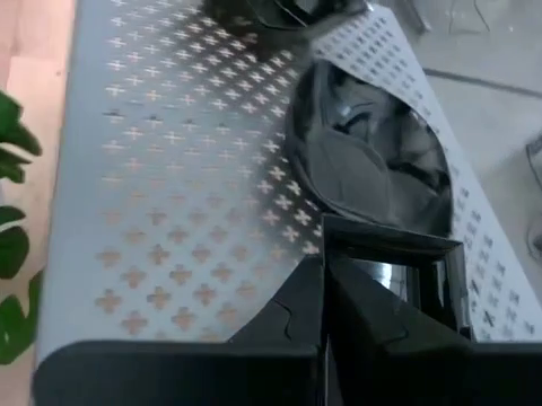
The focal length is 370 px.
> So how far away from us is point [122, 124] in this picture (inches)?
6.3 inches
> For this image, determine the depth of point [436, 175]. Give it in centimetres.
16.7 centimetres
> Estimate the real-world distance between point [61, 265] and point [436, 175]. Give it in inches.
6.2 inches
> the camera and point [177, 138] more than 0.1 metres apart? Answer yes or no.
yes
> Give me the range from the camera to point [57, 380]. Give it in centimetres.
3.7 centimetres
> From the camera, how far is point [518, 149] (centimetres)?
222.0 centimetres
